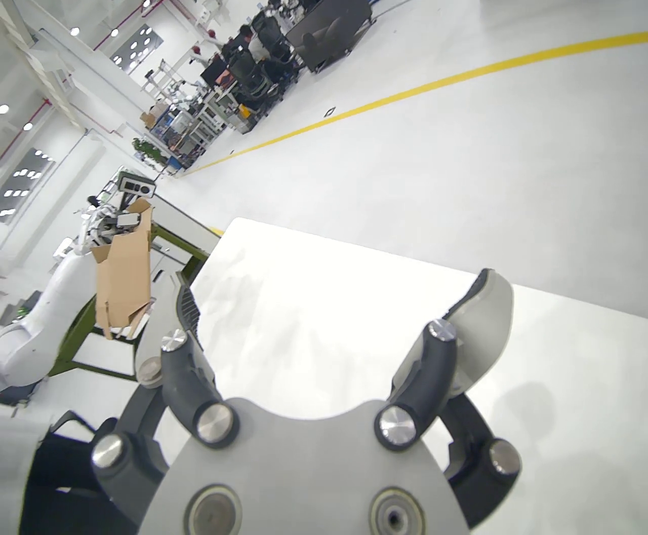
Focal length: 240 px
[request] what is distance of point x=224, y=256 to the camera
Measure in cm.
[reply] Roughly 74.0 cm.
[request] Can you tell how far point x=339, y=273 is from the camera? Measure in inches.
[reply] I'd say 16.1 in.
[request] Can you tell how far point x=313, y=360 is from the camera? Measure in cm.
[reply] Close to 35.6 cm.
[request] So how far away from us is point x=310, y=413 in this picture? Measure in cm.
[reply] I'd say 31.7 cm.
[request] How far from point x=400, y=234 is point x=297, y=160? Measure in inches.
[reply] 59.8 in
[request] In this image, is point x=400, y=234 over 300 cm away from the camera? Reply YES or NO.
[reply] NO
